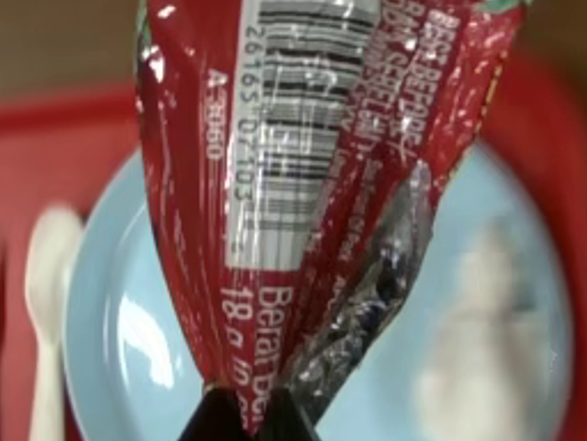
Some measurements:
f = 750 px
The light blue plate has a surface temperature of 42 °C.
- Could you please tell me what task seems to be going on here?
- Picking up a wrapper
- Checking: how far is the barcode @ [310, 28] from my camera right now (centimetres)? Round it.
- ~9 cm
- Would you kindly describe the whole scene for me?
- A dark gripper at the bottom edge is holding a shiny, crumpled red wrapper with printed text close to the camera. Behind it is a light blue plate on a red tray, with a white spoon-like utensil on the left and a blurry whitish object on the right side of the plate.
- Figure out whether the surface at [565, 70] or the surface at [317, 295] is nearer the camera.
- the surface at [317, 295]
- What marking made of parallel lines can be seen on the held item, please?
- A black-and-white barcode
- Measure how far the surface at [317, 295] and the surface at [368, 166] are from each other. Answer in centimetres. Round it.
- ~2 cm
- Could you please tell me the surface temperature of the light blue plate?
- The surface temperature of the light blue plate is 42 °C.
- How far does the red sachet @ [310, 141] lie from the point of view of this shot (centimetres)? Round it.
- ~9 cm
